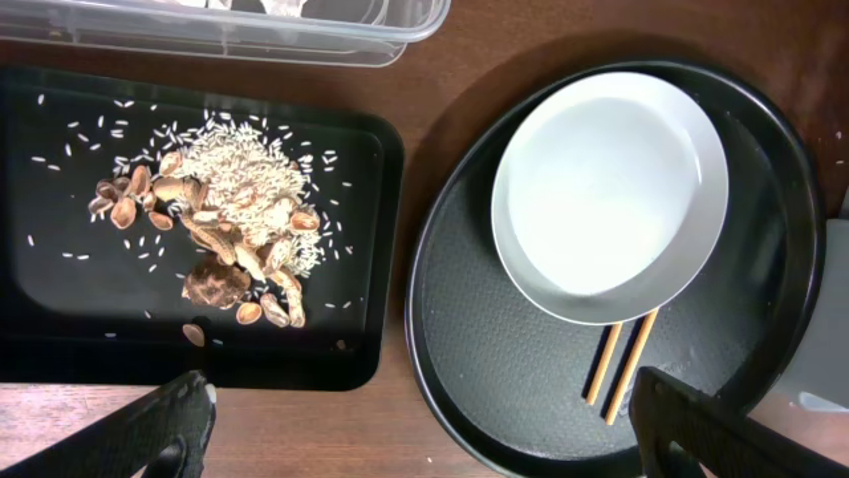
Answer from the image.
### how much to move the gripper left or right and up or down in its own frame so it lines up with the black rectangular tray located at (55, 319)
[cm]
left: 25.5, down: 10.6

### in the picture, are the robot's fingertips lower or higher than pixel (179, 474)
higher

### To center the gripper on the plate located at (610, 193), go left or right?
right

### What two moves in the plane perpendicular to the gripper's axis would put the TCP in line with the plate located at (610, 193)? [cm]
right: 14.7, down: 4.4

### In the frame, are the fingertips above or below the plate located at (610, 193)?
below

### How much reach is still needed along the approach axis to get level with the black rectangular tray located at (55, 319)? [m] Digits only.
0.168

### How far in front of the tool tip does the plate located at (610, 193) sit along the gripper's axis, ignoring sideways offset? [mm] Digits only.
251

